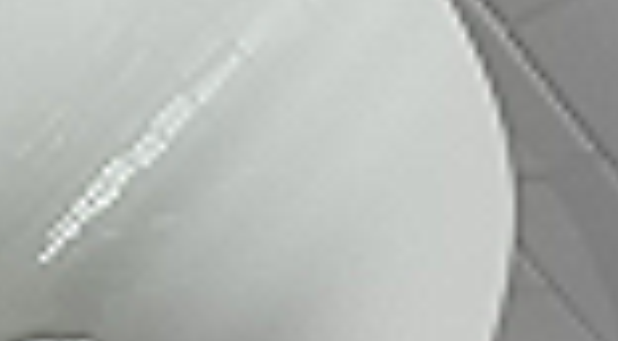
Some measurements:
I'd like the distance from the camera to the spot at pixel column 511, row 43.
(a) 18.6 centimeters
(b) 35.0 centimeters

b

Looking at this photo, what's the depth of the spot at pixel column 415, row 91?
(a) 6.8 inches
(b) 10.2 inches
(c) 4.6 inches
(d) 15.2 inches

b

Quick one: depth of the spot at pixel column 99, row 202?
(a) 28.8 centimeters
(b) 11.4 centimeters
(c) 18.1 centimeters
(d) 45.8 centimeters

c

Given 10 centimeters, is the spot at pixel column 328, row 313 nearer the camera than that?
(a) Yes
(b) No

b

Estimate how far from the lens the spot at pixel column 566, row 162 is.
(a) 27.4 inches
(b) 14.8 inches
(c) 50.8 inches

b

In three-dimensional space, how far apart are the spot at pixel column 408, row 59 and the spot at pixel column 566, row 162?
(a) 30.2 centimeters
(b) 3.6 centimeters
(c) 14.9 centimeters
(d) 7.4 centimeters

c

